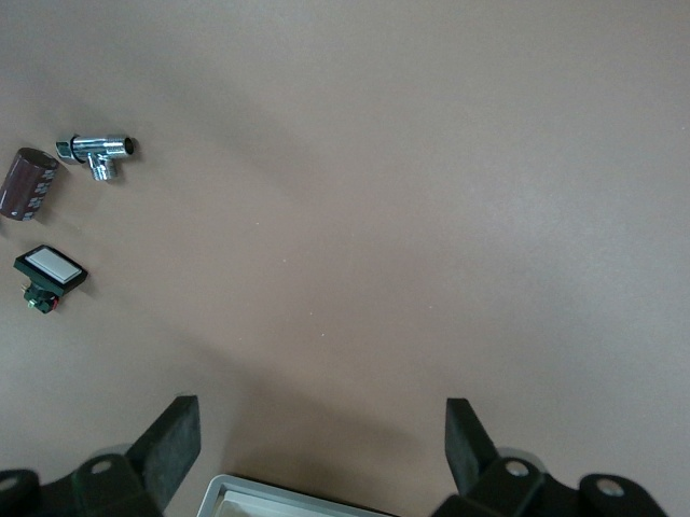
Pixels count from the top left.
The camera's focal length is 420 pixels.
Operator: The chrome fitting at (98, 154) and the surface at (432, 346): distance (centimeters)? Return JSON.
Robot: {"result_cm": 35.0}
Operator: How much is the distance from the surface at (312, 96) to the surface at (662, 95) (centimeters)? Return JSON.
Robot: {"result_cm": 27.9}
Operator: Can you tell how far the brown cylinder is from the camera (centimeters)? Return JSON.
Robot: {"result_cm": 36.1}
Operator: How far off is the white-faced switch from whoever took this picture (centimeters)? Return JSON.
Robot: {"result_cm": 38.6}
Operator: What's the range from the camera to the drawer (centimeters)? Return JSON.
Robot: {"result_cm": null}
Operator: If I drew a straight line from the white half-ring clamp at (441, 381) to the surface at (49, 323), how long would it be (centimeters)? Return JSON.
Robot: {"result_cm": null}
